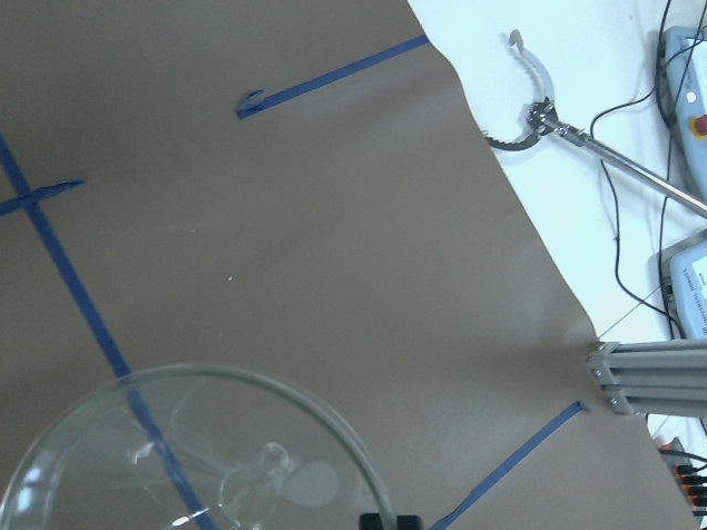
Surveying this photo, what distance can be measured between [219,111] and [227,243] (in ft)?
0.380

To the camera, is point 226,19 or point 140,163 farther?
point 226,19

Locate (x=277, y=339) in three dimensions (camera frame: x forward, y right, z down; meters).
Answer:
(0.422, -0.062, 0.060)

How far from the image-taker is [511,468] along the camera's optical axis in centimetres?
45.6

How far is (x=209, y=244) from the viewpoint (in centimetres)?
42.3

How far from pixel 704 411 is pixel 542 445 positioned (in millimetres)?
132

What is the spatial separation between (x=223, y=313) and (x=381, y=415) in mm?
156

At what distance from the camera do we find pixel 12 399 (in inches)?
14.38

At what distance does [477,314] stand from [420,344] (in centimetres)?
6.2

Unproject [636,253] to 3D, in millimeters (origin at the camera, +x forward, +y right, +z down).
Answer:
(602, 329, -14)

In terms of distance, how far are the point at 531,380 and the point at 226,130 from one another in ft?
1.155

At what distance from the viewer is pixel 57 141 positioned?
40.7 cm

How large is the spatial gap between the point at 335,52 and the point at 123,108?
19.5cm

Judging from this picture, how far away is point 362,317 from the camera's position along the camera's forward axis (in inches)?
17.51

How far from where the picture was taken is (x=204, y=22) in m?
0.458

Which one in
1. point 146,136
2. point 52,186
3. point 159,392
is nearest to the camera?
point 159,392

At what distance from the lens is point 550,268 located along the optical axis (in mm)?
500

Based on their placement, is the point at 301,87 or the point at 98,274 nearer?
the point at 98,274

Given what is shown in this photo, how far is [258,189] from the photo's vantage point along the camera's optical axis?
442 millimetres

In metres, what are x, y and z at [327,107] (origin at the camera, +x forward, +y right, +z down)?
(0.472, -0.023, -0.143)

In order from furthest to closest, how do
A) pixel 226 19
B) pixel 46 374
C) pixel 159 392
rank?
1. pixel 226 19
2. pixel 46 374
3. pixel 159 392

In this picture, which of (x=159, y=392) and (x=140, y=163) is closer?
(x=159, y=392)

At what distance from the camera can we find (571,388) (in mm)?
485
